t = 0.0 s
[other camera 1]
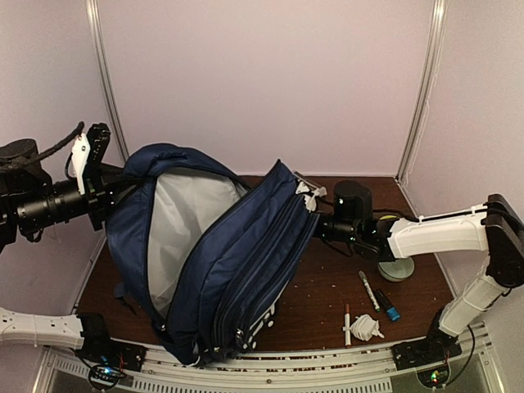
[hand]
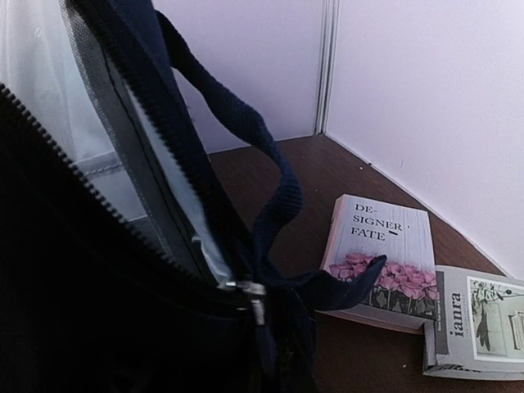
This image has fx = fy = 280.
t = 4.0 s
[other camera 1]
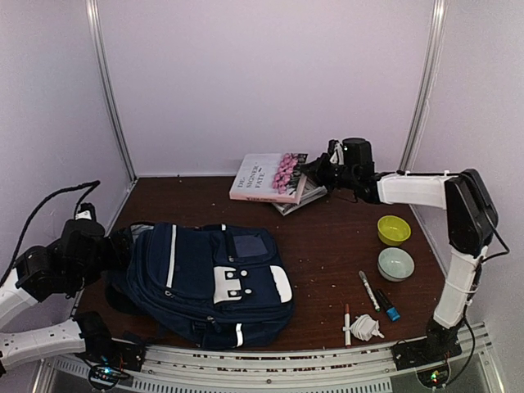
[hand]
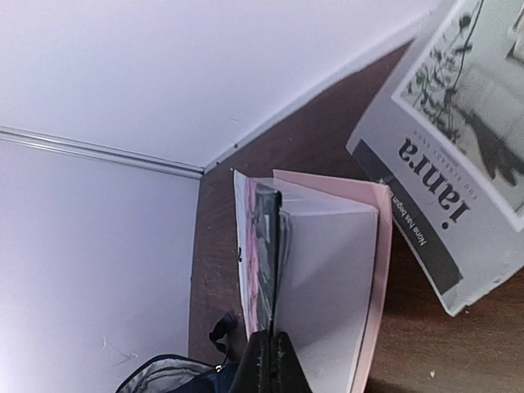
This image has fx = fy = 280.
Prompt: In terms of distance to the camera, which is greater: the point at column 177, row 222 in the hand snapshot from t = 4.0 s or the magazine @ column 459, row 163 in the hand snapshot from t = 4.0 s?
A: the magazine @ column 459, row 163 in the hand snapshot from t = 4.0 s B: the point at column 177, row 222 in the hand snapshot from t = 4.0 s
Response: B

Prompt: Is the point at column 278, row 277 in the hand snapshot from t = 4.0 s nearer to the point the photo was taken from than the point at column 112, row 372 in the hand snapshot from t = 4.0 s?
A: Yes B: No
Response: A

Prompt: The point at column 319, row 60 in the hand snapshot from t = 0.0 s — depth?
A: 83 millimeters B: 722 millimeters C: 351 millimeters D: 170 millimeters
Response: B

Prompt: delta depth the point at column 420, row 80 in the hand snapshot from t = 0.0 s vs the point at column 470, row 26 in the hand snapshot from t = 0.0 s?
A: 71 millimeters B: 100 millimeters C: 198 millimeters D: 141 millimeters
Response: D

